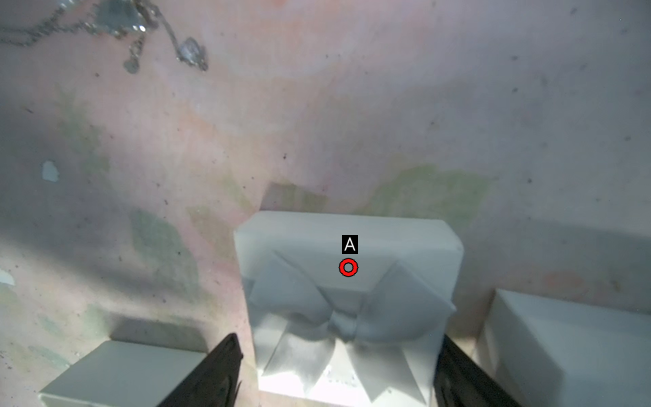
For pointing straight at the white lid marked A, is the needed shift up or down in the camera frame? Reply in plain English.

Should be up.

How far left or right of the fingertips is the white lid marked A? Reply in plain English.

About 0.006 meters to the right, I think.

